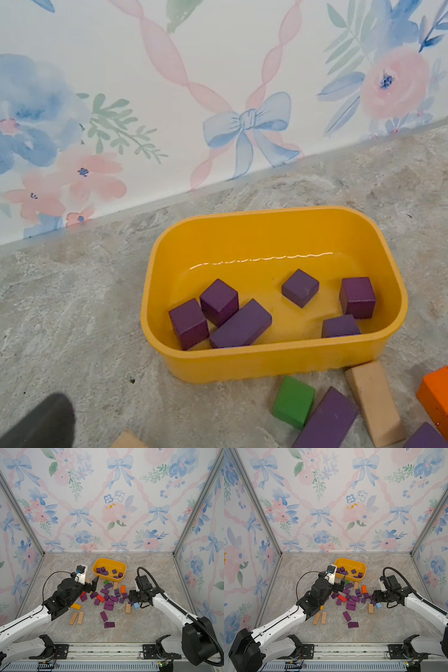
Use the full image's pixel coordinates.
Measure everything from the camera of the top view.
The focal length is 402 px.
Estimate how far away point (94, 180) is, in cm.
54.7
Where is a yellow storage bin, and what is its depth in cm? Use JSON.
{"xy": [262, 360], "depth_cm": 34.3}
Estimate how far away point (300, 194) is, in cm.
58.3
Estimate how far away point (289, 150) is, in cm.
66.1
